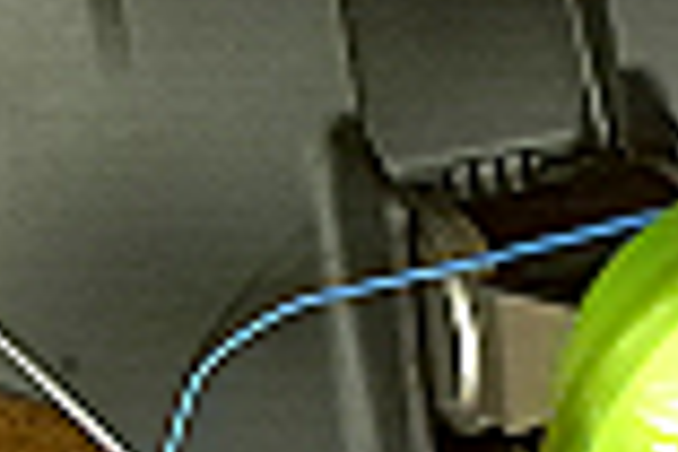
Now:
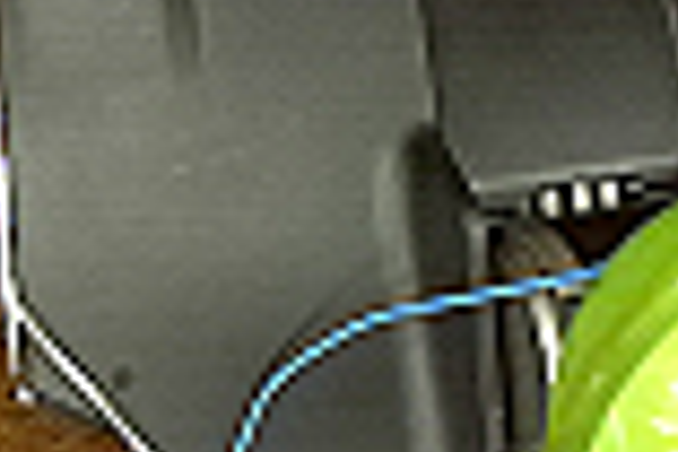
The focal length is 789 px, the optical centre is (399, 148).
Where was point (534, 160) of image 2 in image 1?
[446, 142]
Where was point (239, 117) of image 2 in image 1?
[169, 113]
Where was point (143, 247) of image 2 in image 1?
[81, 240]
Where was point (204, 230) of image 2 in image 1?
[140, 221]
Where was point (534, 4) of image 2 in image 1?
out of view
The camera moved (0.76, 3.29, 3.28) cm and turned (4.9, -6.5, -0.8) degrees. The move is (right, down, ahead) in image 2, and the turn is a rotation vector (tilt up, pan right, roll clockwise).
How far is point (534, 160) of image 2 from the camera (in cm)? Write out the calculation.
Same point in image 1: (446, 142)
Lens distortion: small
Without the rotation = (446, 142) rotated by (-4.9, 6.5, 0.8) degrees = (537, 211)
Shift in y = 211 − 160 = 51 px
Pixels from centre = 211 − 148 = 63 px
Depth = (focal length × move down − pixels from centre × move ahead) ÷ shift = (789 × 3.29 − 63 × 3.28) ÷ 51 = (2595.81 − 206.64) ÷ 51 = 2389.17 ÷ 51 = 46.8 cm
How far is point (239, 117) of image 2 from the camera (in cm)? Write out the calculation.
Same point in image 1: (169, 113)
Lens distortion: small
Without the rotation = (169, 113) rotated by (-4.9, 6.5, 0.8) degrees = (264, 178)
Shift in y = 178 − 117 = 61 px
Pixels from centre = 178 − 148 = 30 px
Depth = (focal length × move down − pixels from centre × move ahead) ÷ shift = (789 × 3.29 − 30 × 3.28) ÷ 61 = (2595.81 − 98.4) ÷ 61 = 2497.41 ÷ 61 = 40.9 cm
